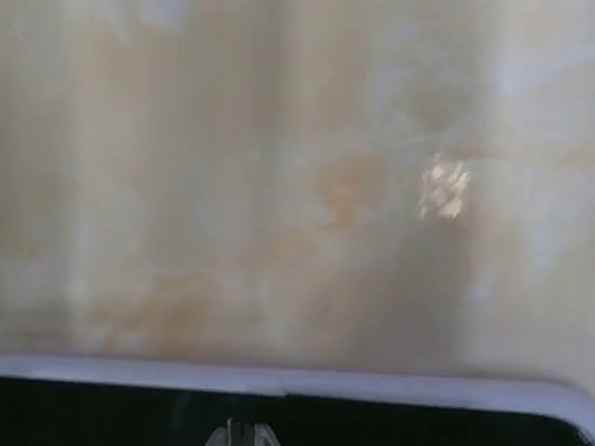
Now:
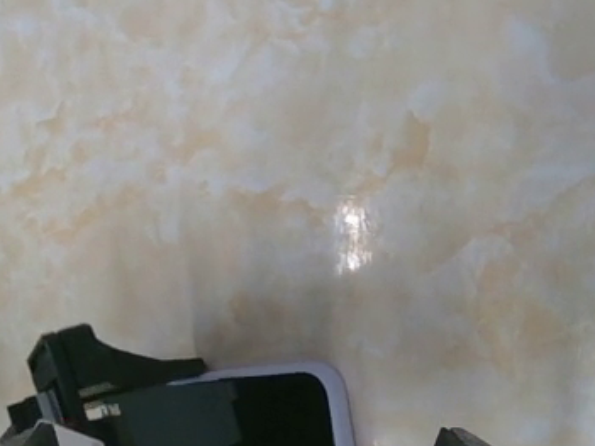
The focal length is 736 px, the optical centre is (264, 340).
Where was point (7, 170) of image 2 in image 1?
out of view
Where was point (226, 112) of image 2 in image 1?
out of view
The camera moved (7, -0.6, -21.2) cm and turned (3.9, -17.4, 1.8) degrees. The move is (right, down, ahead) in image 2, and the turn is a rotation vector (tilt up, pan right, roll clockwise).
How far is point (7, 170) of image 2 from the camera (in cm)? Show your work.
Match in image 1: out of view, so can't triangulate
Estimated depth ≈ 43.6 cm
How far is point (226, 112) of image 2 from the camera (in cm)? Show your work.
Match in image 1: out of view, so can't triangulate
Estimated depth ≈ 33.1 cm
